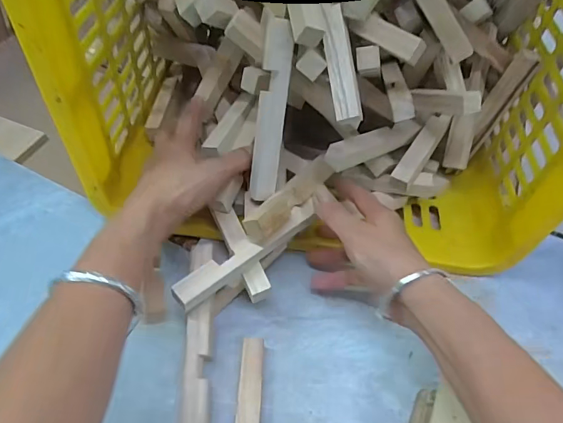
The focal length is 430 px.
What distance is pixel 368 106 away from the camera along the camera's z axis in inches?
16.33

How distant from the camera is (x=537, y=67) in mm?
395

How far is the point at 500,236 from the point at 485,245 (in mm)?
18

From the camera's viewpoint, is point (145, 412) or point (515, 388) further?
point (145, 412)

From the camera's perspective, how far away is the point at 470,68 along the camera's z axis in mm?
446

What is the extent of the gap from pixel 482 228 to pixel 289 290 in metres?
0.211

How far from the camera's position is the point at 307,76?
1.149 feet

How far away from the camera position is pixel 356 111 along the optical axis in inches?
13.42

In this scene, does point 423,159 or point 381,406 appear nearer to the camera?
point 381,406

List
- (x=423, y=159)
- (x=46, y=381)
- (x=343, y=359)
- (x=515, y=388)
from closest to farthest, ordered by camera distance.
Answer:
(x=46, y=381) < (x=515, y=388) < (x=343, y=359) < (x=423, y=159)

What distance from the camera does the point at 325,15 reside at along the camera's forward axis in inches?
13.73

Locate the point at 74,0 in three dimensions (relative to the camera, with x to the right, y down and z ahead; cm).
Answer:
(-15.1, -15.4, 31.3)

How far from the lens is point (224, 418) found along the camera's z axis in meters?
0.340

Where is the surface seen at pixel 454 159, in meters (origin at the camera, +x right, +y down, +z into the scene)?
(0.181, -0.055, 0.450)

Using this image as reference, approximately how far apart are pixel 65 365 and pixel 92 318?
3.3cm

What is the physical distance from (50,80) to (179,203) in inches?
4.97

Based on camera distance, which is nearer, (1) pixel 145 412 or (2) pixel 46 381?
(2) pixel 46 381

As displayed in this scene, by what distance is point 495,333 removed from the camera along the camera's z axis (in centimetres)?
25.9

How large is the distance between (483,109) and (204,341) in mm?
351

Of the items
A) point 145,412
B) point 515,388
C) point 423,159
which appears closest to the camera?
point 515,388

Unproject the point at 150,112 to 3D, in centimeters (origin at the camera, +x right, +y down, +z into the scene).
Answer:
(-14.6, -11.0, 48.0)

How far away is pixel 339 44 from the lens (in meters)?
0.346

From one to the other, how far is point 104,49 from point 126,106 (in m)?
0.069
